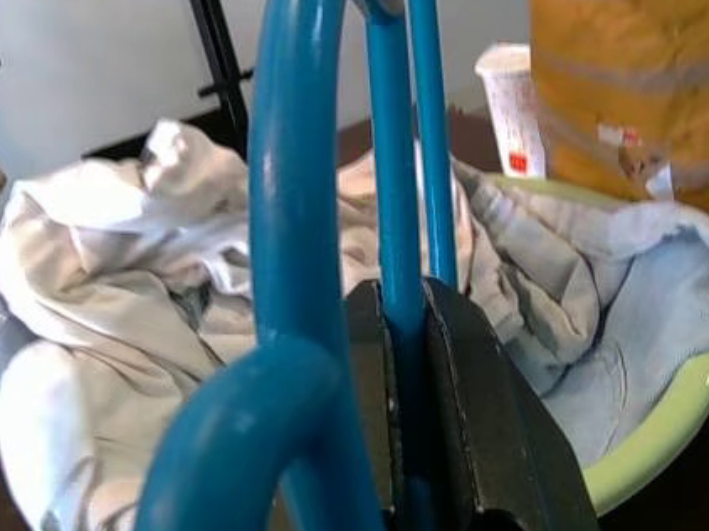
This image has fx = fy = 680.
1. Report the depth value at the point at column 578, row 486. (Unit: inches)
Close to 2.7 inches.
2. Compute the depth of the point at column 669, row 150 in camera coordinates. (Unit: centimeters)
I'd say 30.3 centimeters.
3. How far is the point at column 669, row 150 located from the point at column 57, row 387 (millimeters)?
Approximately 295 millimeters.
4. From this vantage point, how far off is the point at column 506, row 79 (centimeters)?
55.1 centimeters or so.
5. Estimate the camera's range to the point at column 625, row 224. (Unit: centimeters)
Roughly 30.8 centimeters from the viewpoint.
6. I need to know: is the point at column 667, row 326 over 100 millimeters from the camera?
Yes.
